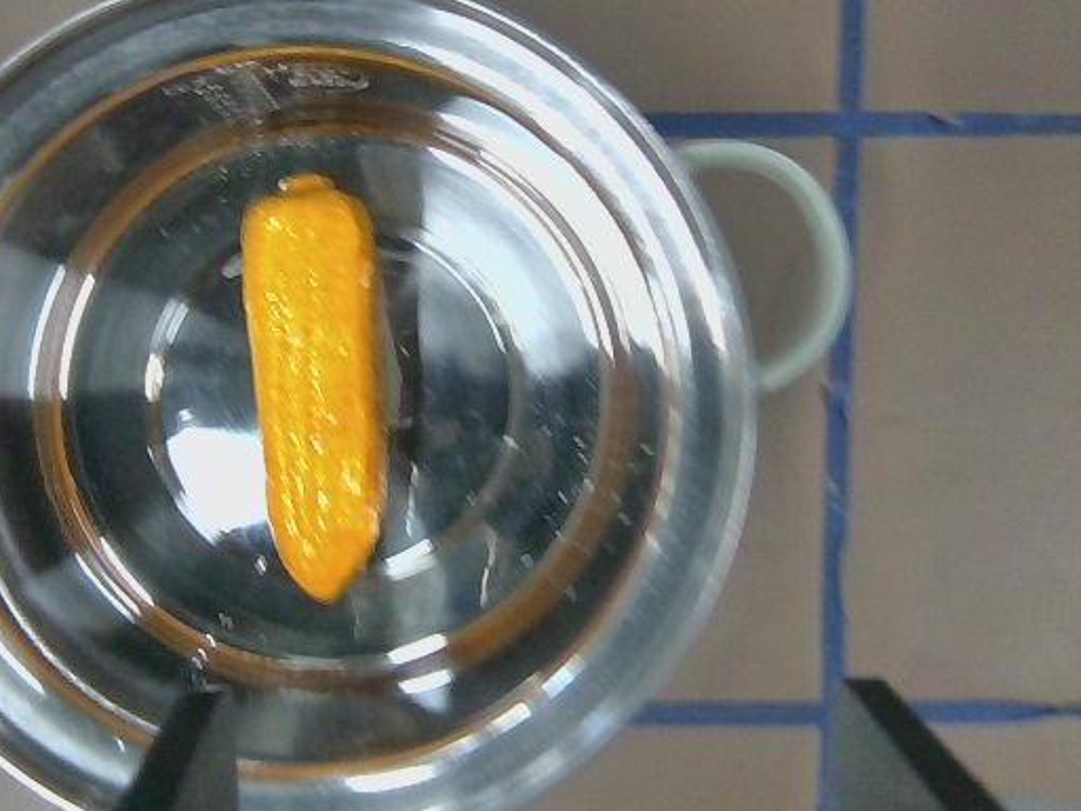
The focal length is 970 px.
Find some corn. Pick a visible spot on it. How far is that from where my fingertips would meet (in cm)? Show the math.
Where the fingertips would meet: at (527, 713), depth ≈ 16.0 cm
Corn: at (310, 270), depth ≈ 30.7 cm
Forward = object depth − fingertip depth = 30.7 − 16.0 = 14.7 cm
Right of the fingertips ≈ -5.8 cm
Down from the fingertips ≈ -8.4 cm
Total distance = √(forward² + right² + down²) = √(14.7² + (-5.8)² + (-8.4)²) = 17.9 cm
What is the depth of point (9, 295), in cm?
29.8
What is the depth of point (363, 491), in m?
0.312
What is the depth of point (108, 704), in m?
0.281
